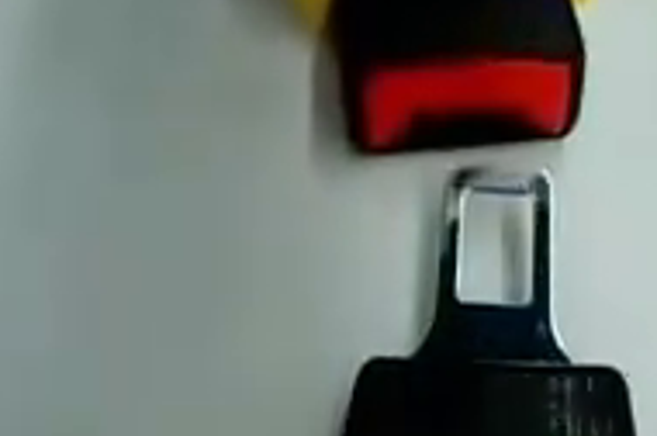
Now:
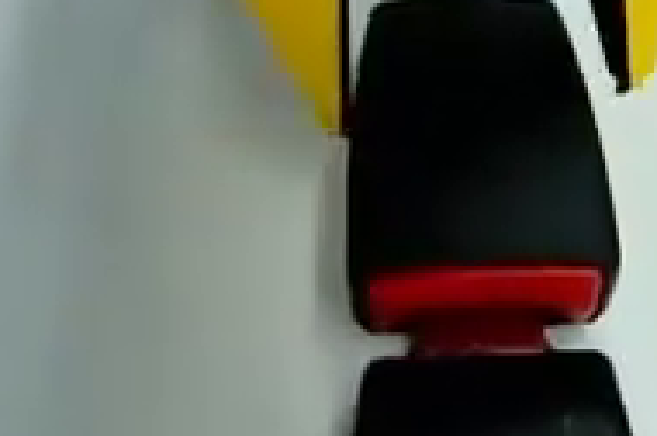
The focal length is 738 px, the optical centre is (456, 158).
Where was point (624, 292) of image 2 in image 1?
[589, 105]
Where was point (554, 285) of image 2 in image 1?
[530, 80]
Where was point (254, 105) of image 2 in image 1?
out of view
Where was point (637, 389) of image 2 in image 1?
[609, 184]
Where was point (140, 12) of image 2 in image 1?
out of view
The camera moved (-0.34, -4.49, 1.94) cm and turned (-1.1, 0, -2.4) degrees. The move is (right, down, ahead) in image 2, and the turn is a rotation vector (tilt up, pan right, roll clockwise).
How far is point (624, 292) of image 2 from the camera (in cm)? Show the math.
Match in image 1: (589, 105)
Lens distortion: small
Corrected for the turn = (589, 105) rotated by (1.1, 0, 2.4) degrees = (592, 96)
Disparity in y = 96 - 292 = -196 px
Pixels from centre = 96 - 158 = -62 px
Depth = (focal length * move down - pixels from centre * move ahead) / disparity = (738 * (-4.49) - (-62) * 1.94) / (-196) = (-3313.62 - (-120.28)) / (-196) = -3193.34 / (-196) = 16.3 cm
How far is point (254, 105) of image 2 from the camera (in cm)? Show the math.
Match in image 1: out of view, so can't triangulate
Estimated depth ~ 18.2 cm
